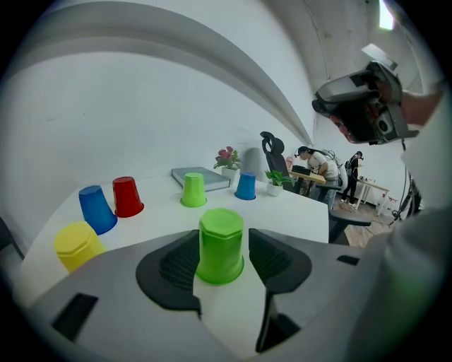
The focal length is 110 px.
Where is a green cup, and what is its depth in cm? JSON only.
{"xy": [193, 196], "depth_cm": 25.7}
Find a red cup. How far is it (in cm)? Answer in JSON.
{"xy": [129, 205], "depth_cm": 18.2}
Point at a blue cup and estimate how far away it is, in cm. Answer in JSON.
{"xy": [245, 191], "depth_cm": 32.6}
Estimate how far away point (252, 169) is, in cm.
97.5
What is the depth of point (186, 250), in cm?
7.0
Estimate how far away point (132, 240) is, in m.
0.13
